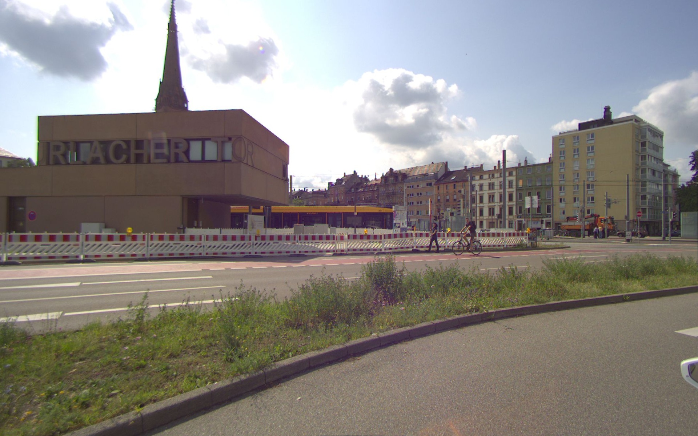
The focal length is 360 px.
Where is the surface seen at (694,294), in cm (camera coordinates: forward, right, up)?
(746, 715, -148)

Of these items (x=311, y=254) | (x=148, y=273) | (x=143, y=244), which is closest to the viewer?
(x=148, y=273)

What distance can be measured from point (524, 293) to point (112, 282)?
29.1 ft

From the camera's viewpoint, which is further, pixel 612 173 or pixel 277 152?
pixel 612 173

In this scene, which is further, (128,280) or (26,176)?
(26,176)

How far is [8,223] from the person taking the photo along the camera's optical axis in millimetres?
21984

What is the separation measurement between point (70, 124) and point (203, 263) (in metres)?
16.5

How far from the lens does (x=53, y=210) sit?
21.4 m

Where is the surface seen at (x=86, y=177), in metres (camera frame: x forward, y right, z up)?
(21.02, -15.59, 2.42)

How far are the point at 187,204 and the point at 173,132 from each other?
4.09 m

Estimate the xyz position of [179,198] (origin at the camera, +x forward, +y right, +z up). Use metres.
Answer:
(20.46, -9.84, 1.24)

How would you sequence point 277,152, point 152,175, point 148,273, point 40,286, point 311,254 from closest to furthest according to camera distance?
point 40,286
point 148,273
point 311,254
point 152,175
point 277,152

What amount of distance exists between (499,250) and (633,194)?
76838 mm

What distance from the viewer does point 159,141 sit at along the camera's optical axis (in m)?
20.8

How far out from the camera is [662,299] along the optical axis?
22.7 feet

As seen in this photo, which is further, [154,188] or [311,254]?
[154,188]

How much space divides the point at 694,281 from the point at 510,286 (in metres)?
5.63

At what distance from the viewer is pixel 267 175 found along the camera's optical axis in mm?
24430

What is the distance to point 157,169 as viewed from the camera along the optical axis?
20.6m

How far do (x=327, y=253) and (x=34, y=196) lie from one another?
18807 millimetres

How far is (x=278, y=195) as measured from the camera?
88.0 ft

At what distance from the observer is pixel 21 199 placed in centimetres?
2196

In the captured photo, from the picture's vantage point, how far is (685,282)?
848 centimetres
